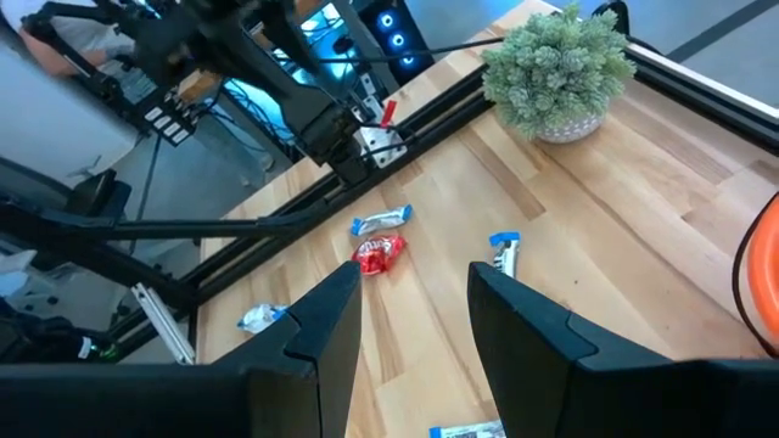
Suppose the lens faces south horizontally: is the bushy green potted plant seen at (558, 66) more to the west or east of the image centre?
West.
With y measured downward from the top of the image, whose center has the lower y number, the bushy green potted plant seen at (558, 66) or the reddish sweet seen at (377, 251)?
The bushy green potted plant.
After trading the spots of the bushy green potted plant seen at (558, 66) and the reddish sweet seen at (377, 251), which way would the bushy green potted plant seen at (558, 66) have moved in the picture, left or right?
Left.
If pixels are streamed from the bottom row upward, does the bushy green potted plant seen at (558, 66) arrive after the reddish sweet seen at (377, 251)?
Yes.
